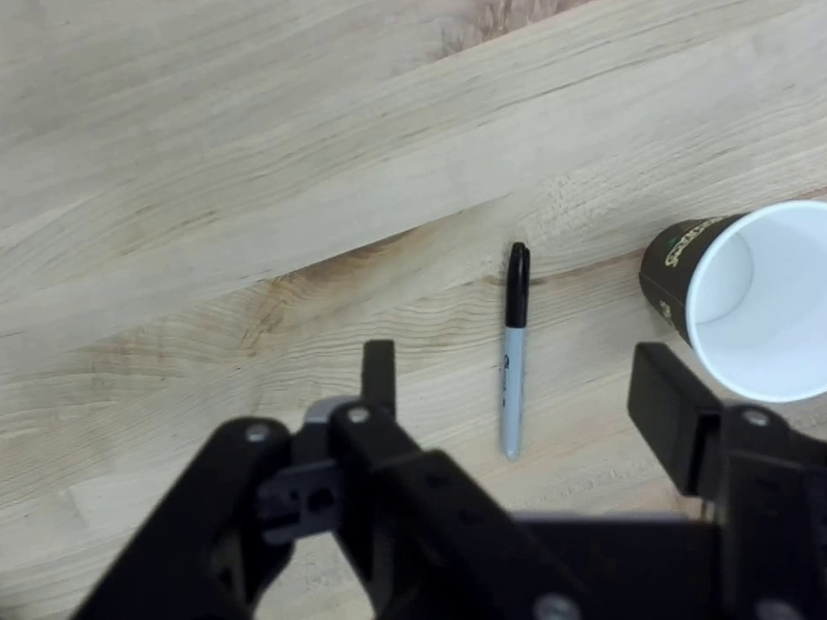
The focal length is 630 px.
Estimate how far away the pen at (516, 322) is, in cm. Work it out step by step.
Physical size ≈ 13.9 cm
Edges: (511, 460), (519, 243)
Size in pixels = √((519 - 511)² + (460 - 243)²) = 217 px
Depth = focal length × physical size / size in pixels = 630 × 13.9 / 217 = 40.4 cm
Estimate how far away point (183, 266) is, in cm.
39.1
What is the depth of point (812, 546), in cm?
8.3
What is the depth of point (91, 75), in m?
0.369
